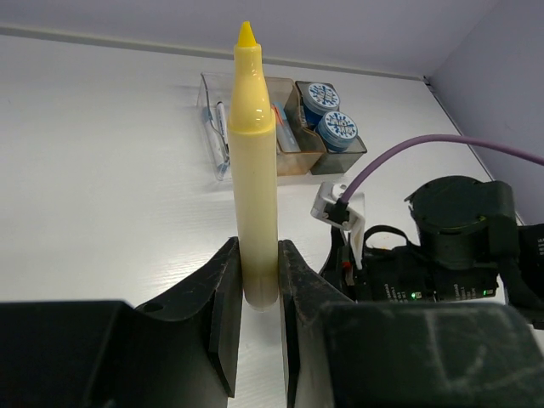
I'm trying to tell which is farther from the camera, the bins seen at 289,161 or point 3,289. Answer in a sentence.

Looking at the bins seen at 289,161 and point 3,289, the one further back is the bins seen at 289,161.

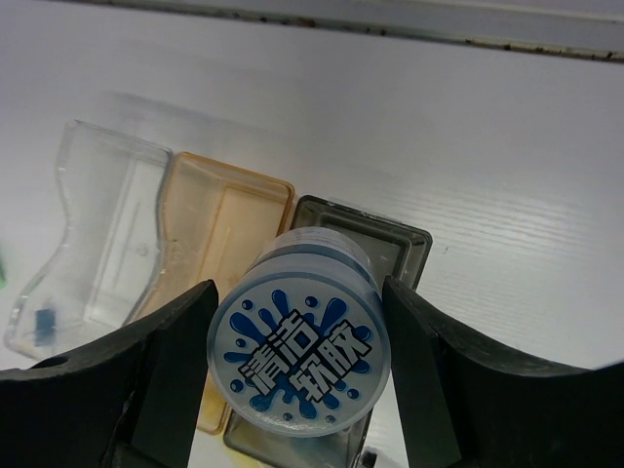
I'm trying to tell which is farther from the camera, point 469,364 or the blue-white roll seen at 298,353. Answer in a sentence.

Looking at point 469,364 and the blue-white roll seen at 298,353, the one further back is the blue-white roll seen at 298,353.

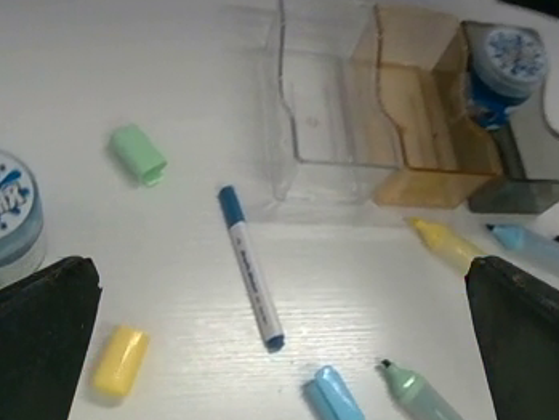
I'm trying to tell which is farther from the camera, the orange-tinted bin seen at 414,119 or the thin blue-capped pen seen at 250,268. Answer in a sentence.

Looking at the orange-tinted bin seen at 414,119 and the thin blue-capped pen seen at 250,268, the one further back is the orange-tinted bin.

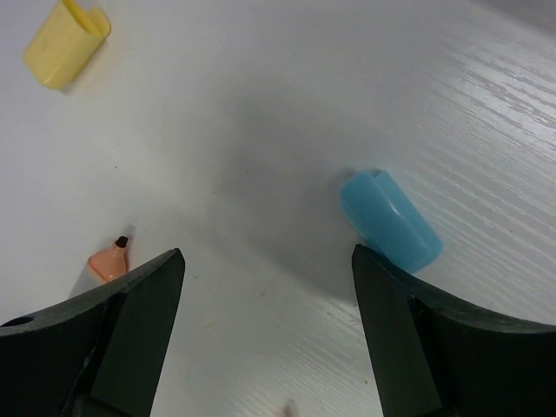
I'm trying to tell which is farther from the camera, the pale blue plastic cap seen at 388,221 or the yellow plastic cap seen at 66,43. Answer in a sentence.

Looking at the pale blue plastic cap seen at 388,221 and the yellow plastic cap seen at 66,43, the one further back is the yellow plastic cap.

